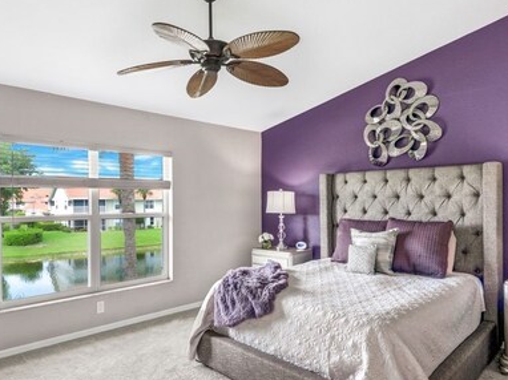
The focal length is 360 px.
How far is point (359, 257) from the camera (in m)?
3.080
